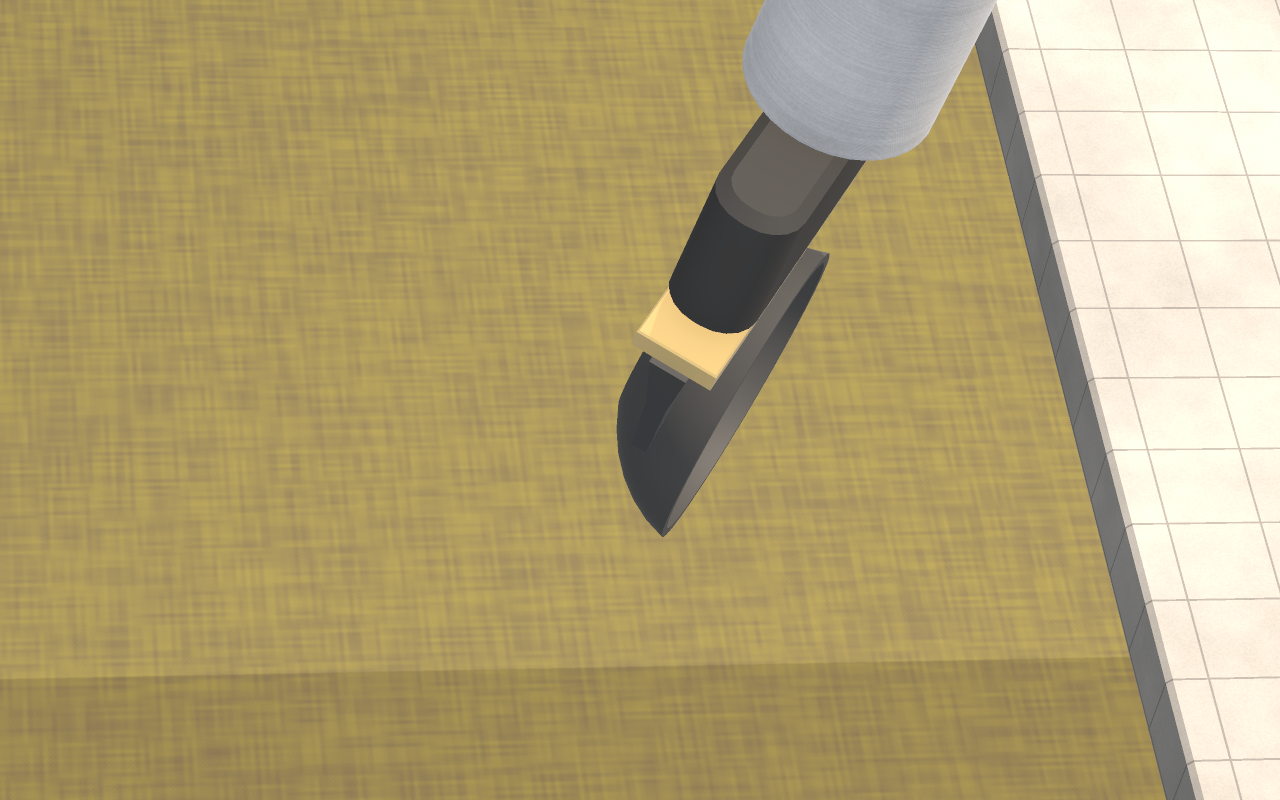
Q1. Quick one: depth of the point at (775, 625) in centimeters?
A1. 250 centimetres

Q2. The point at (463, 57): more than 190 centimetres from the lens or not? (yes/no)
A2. yes

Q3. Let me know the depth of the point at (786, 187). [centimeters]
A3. 101 centimetres

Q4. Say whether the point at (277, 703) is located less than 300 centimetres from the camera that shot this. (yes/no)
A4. yes

